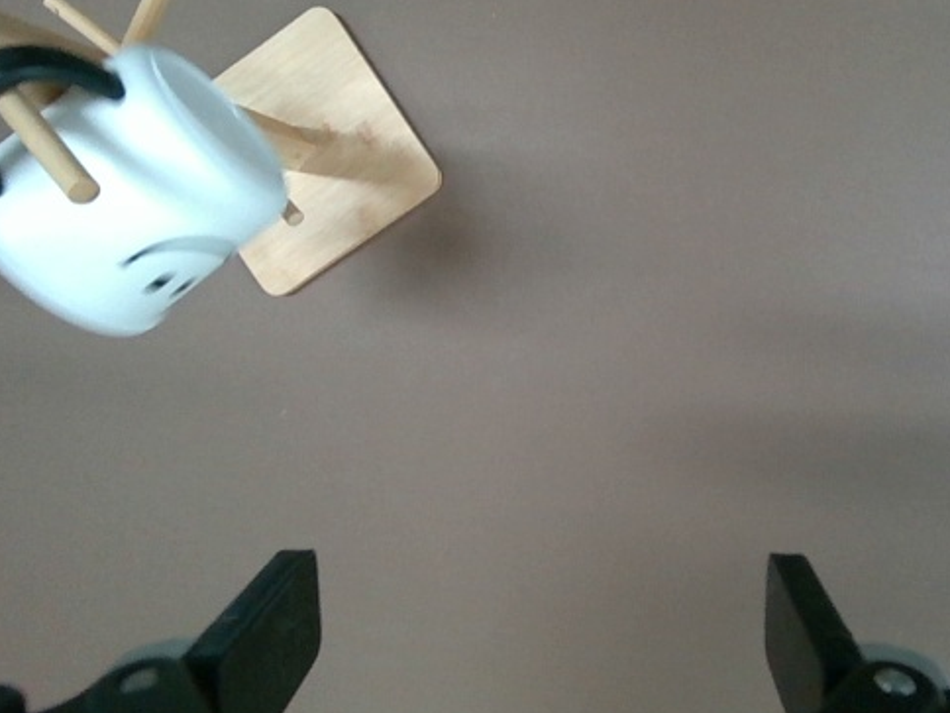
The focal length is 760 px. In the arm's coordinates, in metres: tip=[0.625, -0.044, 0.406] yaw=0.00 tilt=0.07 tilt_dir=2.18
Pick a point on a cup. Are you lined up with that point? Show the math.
Cup: pixel (122, 203)
Where the gripper would land: (601, 373)
Offset right in the image ≈ -0.164 m
Offset up in the image ≈ 0.099 m
Image right, in the arm's axes = (cos(yaw), sin(yaw)) = (cos(0.00), sin(0.00)) = (1.000, 0.000)
Image up, in the arm's axes = (-sin(yaw), cos(yaw)) = (0.000, 1.000)
Move = offset right · image right + offset up · image up = -0.164 · (1.000, 0.000) + 0.099 · (0.000, 1.000) = (-0.164, 0.099) m
Goal = tip + move = (0.625, -0.044) + (-0.164, 0.099) = (0.461, 0.055) m
Distance to move = √((-0.164)² + 0.099²) = 0.192 m
Lined up (within 0.02 m)? 0.192 ≥ 0.02, so no
